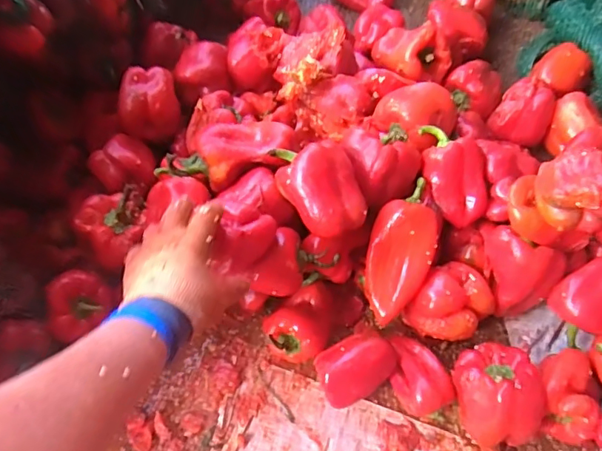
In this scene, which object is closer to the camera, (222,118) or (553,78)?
(222,118)

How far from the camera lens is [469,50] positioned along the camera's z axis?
34.30 inches

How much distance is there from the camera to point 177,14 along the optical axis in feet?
3.29

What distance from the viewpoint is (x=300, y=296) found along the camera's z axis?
0.68 meters

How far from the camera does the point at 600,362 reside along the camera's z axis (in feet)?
1.97

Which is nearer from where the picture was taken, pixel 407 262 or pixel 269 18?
pixel 407 262

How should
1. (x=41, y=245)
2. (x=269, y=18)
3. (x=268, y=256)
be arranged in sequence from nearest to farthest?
1. (x=268, y=256)
2. (x=41, y=245)
3. (x=269, y=18)

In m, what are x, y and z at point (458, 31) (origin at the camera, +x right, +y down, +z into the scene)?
(0.272, -0.335, 0.859)

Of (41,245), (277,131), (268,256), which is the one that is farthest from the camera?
(41,245)

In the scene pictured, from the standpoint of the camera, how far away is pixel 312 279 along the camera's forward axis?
2.235 feet

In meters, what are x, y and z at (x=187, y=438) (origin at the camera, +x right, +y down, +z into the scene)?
(-0.142, 0.267, 0.626)

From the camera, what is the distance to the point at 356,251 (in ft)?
2.17

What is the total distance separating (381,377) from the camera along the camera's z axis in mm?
621

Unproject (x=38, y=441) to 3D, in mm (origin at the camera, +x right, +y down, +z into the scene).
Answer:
(-136, 112, 260)

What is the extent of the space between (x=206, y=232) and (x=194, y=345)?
0.27m

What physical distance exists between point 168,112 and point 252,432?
0.46m

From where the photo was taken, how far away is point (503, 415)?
55.2 centimetres

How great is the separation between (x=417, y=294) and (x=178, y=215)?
31.5cm

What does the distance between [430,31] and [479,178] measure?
270 millimetres

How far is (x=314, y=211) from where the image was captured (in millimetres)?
582

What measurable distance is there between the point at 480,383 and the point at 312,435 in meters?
0.22

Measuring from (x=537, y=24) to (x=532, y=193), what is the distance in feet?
1.75

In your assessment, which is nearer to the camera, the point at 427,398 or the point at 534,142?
the point at 427,398
